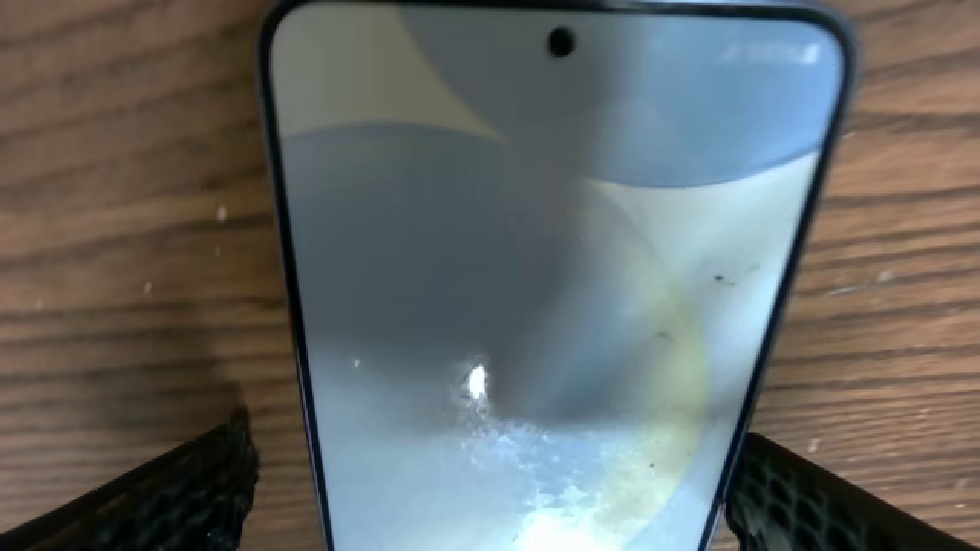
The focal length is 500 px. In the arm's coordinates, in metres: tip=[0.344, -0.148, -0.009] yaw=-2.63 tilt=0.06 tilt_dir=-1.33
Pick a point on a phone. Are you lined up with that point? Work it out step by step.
Phone: pixel (548, 159)
Where the gripper would land: (486, 452)
Offset right in the picture: about 0.009 m
Offset up in the picture: about 0.056 m
Picture right, in the arm's axes = (cos(yaw), sin(yaw)) = (cos(-2.63), sin(-2.63)) = (-0.872, -0.490)
Picture up, in the arm's axes = (-sin(yaw), cos(yaw)) = (0.490, -0.872)
Move = offset right * picture right + offset up * picture up = 0.009 * (-0.872, -0.490) + 0.056 * (0.490, -0.872) = (0.020, -0.053) m
Target = tip + move = (0.344, -0.148) + (0.020, -0.053) = (0.364, -0.201) m
Length of the move = sqrt(0.020^2 + (-0.053)^2) = 0.057 m
Lined up (within 0.02 m)? 0.057 >= 0.02, so no
